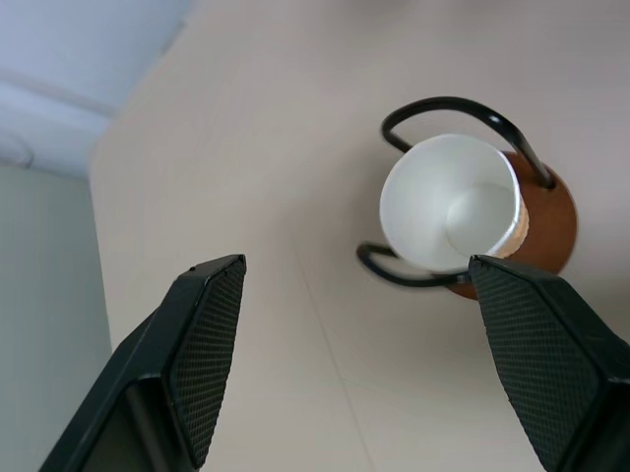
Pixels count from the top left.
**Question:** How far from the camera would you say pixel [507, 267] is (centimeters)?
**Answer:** About 8.6 cm.

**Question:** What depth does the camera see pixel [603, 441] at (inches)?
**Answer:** About 2.4 in.

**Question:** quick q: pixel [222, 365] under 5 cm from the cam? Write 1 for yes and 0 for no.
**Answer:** 0

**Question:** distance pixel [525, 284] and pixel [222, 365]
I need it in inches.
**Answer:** About 2.5 in.

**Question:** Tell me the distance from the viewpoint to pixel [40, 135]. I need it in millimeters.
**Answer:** About 723 mm.

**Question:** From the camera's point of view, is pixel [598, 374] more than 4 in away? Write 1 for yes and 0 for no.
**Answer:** 0

